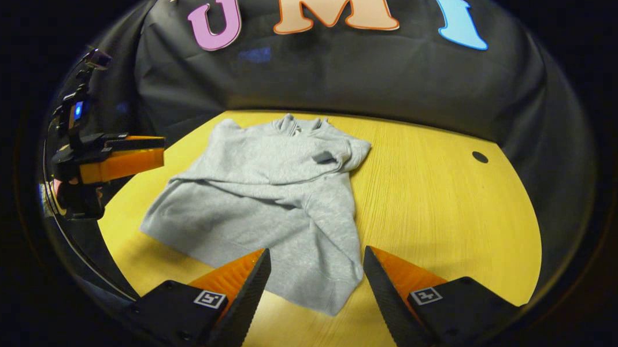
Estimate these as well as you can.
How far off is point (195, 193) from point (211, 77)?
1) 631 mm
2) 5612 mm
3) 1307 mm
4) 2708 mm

1

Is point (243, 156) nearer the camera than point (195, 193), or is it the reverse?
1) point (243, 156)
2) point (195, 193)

2

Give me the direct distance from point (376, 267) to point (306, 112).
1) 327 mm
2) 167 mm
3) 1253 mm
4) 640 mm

4

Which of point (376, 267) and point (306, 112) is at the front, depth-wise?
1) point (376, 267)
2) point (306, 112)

1

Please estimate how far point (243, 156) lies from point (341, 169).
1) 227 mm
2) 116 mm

1

